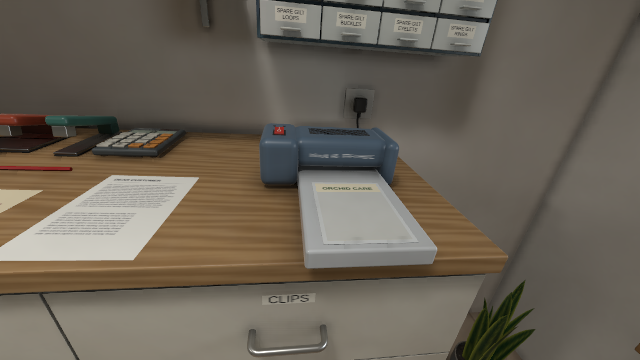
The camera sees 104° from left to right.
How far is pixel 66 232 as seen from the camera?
0.31 meters

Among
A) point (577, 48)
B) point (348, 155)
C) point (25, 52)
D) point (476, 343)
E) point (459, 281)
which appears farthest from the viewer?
point (476, 343)

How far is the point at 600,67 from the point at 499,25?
1.266 ft

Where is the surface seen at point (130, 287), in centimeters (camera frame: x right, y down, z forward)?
(-20.6, 11.7, 27.7)

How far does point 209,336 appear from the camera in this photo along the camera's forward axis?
35.1cm

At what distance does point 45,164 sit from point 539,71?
123.4 centimetres

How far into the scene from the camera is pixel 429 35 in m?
0.54

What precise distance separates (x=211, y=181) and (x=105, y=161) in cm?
23.5

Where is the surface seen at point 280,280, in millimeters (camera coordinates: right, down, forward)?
(-46, 118, 298)

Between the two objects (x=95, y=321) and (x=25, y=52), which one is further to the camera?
(x=25, y=52)

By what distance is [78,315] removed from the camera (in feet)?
1.01

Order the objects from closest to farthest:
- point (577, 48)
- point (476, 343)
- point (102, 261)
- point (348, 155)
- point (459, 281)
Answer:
1. point (102, 261)
2. point (459, 281)
3. point (348, 155)
4. point (577, 48)
5. point (476, 343)

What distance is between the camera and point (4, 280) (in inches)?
10.02

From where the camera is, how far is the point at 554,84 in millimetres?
783

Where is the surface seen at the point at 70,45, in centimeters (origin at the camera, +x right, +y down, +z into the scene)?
(-59.0, -31.8, 60.2)

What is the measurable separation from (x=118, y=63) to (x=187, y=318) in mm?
643

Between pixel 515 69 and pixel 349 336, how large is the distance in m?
0.85

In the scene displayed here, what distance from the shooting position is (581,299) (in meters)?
0.85

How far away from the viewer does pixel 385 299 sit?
0.36 metres

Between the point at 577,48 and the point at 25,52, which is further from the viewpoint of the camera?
the point at 577,48

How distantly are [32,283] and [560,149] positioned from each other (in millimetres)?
1316

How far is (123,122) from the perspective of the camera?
0.69m
